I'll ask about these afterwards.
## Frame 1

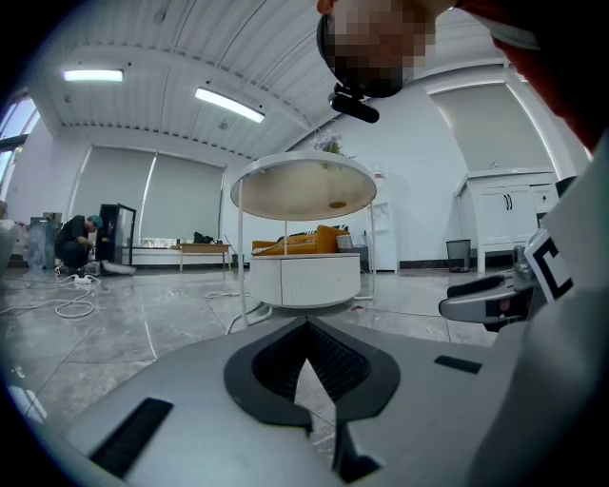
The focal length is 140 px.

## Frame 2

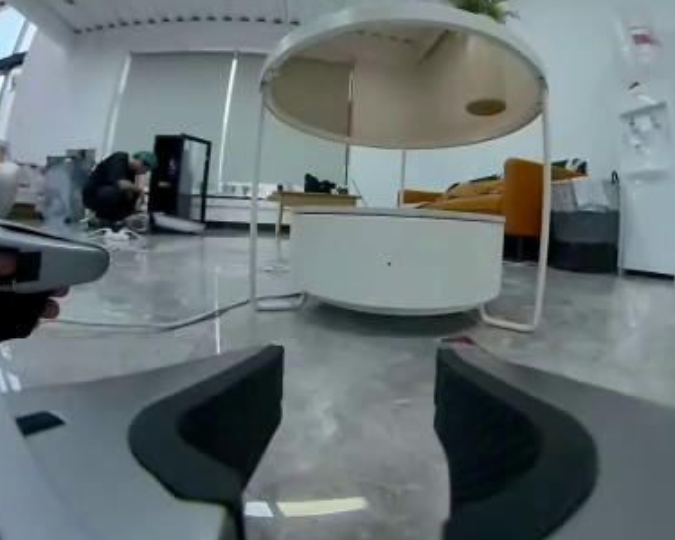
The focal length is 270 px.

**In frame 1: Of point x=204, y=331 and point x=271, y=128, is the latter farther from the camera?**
Yes.

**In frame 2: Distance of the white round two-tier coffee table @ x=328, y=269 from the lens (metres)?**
0.44

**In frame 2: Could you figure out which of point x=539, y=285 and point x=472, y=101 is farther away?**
point x=472, y=101

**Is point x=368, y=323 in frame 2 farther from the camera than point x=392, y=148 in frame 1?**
No.

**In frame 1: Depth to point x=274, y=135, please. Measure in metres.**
2.70

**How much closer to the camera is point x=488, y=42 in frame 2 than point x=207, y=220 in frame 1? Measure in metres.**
2.66

